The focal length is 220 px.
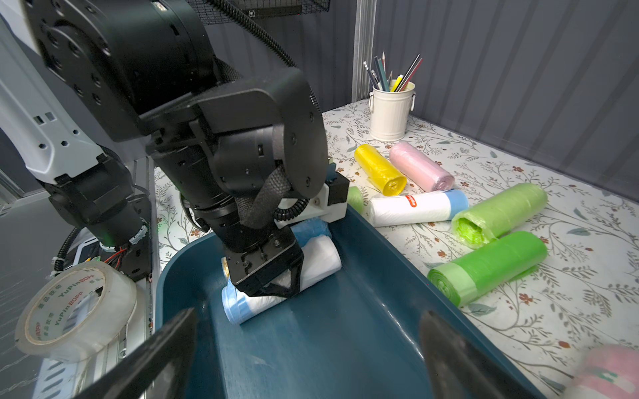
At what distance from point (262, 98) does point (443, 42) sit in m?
0.66

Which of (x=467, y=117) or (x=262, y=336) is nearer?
(x=262, y=336)

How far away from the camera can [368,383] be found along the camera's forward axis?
0.22 metres

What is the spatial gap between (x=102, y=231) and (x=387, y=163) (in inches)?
19.53

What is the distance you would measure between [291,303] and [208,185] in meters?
0.19

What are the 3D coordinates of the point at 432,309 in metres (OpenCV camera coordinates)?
(0.120, 0.103, 0.218)

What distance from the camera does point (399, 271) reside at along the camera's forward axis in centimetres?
24.7

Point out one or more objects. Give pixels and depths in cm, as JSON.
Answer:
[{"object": "white roll", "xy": [318, 259], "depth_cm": 28.2}, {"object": "box", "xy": [346, 328], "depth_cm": 26.1}]

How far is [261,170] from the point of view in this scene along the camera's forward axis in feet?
0.40

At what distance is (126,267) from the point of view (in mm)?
347

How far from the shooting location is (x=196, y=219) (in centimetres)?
18.8

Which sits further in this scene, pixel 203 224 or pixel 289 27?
pixel 289 27

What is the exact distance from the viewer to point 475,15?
48.7 cm

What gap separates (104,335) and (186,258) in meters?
0.12

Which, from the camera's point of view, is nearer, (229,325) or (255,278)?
(255,278)

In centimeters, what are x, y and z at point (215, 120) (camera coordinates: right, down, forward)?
(-5.2, -3.9, 12.4)

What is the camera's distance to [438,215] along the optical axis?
0.35 metres

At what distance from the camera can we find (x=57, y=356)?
24.5cm
